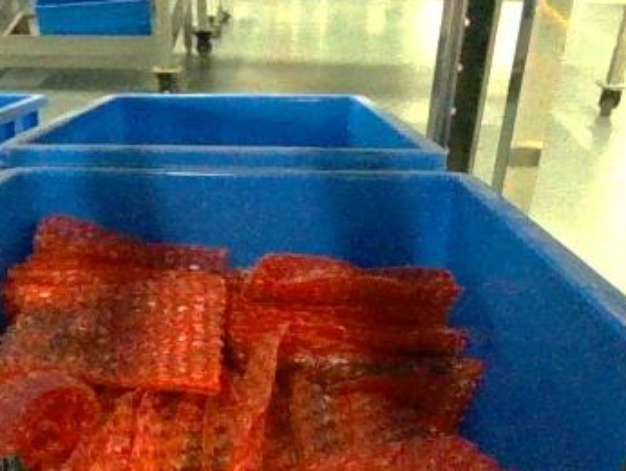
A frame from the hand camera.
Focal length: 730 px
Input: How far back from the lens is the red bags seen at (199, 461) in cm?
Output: around 32.6 cm
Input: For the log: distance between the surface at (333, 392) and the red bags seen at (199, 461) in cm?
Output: around 11.4 cm
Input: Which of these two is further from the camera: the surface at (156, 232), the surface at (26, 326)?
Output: the surface at (156, 232)
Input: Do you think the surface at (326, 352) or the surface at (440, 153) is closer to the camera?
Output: the surface at (326, 352)
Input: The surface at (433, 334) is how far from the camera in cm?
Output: around 46.0 cm
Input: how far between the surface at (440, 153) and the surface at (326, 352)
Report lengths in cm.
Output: around 23.0 cm
